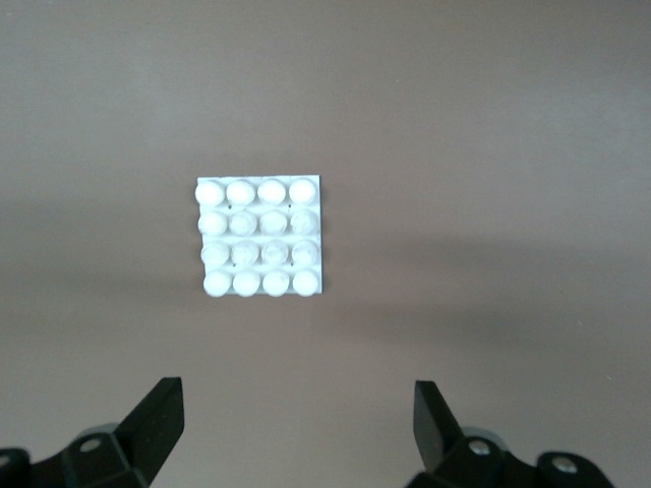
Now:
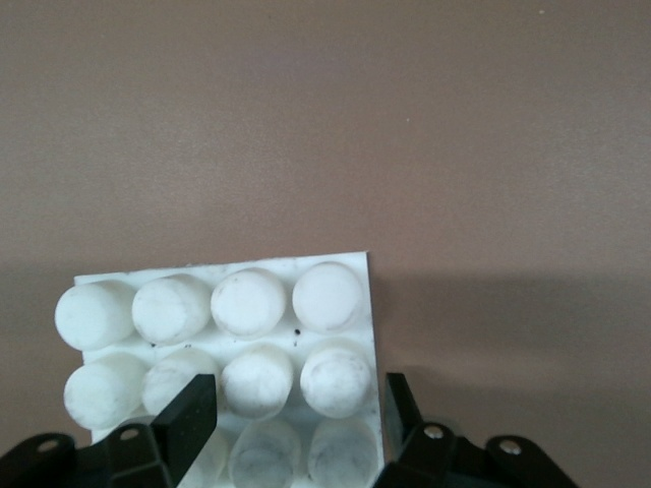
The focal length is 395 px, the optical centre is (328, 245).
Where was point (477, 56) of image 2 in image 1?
[370, 96]
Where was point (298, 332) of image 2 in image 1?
[290, 207]
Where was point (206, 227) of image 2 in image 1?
[253, 160]
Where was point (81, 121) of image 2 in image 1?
[199, 110]
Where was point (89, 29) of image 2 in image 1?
[203, 69]
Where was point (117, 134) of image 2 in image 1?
[215, 117]
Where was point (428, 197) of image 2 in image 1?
[346, 154]
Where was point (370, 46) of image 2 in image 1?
[326, 87]
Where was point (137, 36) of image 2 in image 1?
[225, 73]
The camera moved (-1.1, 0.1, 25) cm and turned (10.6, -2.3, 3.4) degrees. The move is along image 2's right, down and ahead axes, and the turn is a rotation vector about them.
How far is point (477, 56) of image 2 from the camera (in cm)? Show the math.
Match in image 1: (370, 96)
Lens distortion: small
With the camera's turn undone = (370, 96) rotated by (-10.6, 2.3, -3.4) degrees = (377, 172)
Shift in y = 172 - 56 = 116 px
Pixels from centre = 172 - 245 = -73 px
Depth = (focal length * move down - pixels from centre * move ahead) / shift = (395 * 0.1 - (-73) * 25) / 116 = (39.5 - (-1825)) / 116 = 1864.5 / 116 = 16.1 cm
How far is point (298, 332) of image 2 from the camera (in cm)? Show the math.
Match in image 1: (290, 207)
Lens distortion: small
With the camera's turn undone = (290, 207) rotated by (-10.6, 2.3, -3.4) degrees = (306, 282)
Shift in y = 282 - 332 = -50 px
Pixels from centre = 282 - 245 = 37 px
Depth = (focal length * move down - pixels from centre * move ahead) / shift = (395 * 0.1 - 37 * 25) / (-50) = (39.5 - 925) / (-50) = -885.5 / (-50) = 17.7 cm
